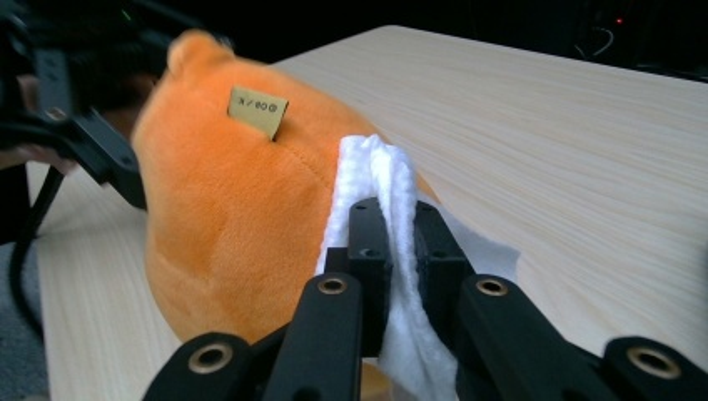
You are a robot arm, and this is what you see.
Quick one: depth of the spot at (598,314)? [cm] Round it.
Around 20 cm.
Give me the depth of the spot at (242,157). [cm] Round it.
The spot at (242,157) sits about 13 cm away.
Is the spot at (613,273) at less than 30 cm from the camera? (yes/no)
yes
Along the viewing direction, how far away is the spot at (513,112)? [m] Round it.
Roughly 0.38 m from the viewpoint.
